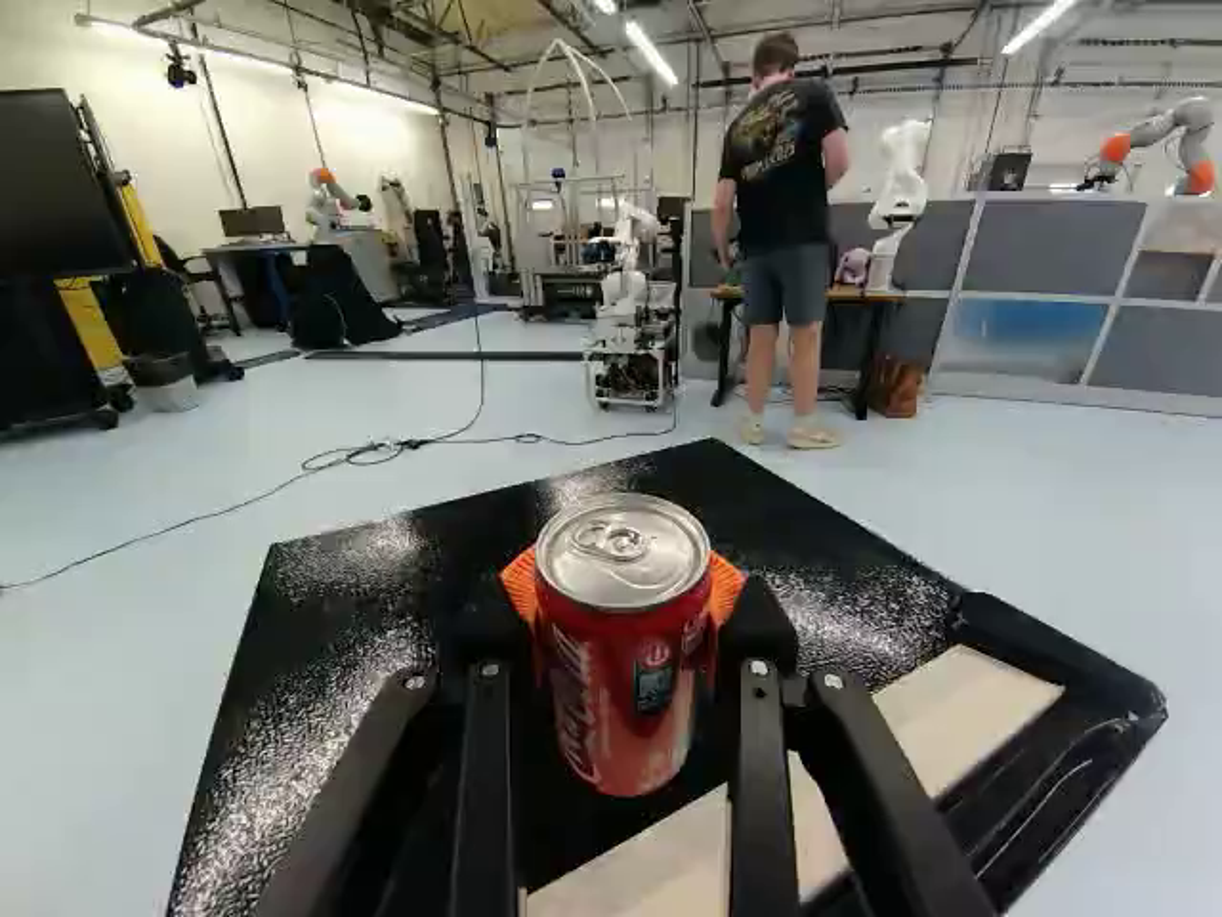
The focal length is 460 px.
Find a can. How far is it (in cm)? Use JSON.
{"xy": [621, 558], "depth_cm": 13.8}
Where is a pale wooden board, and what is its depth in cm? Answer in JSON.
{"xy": [951, 711], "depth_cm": 24.3}
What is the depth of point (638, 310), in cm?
285.9
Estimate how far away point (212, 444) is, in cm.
262.0
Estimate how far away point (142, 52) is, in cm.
418.5
